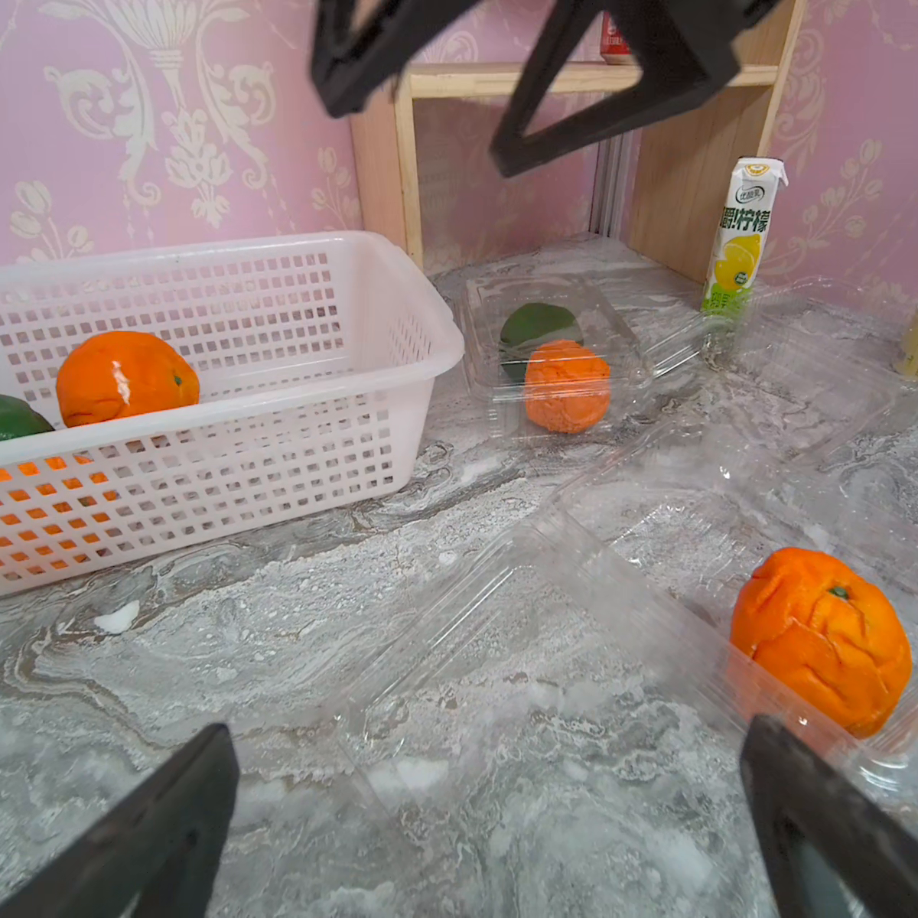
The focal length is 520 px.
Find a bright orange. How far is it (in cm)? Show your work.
Pixel: (815, 623)
Edge pixels: (790, 686), (868, 582)
Span in the image = √((868 − 790)² + (686 − 582)²) = 130 px
True span ≈ 5.1 cm
Depth = focal length × true span / span in the image = 520 × 5.1 / 130 = 20.4 cm
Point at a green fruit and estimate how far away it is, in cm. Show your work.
Pixel: (540, 323)
Edge pixels: (499, 359), (570, 312)
Span in the image = √((570 − 499)² + (359 − 312)²) = 85 px
True span ≈ 7.1 cm
Depth = focal length × true span / span in the image = 520 × 7.1 / 85 = 43.4 cm
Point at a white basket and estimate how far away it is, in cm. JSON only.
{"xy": [310, 327], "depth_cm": 47.0}
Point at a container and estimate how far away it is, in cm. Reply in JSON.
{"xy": [693, 505], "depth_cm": 34.3}
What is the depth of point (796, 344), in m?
0.526
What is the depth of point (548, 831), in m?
0.201
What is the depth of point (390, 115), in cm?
41.2
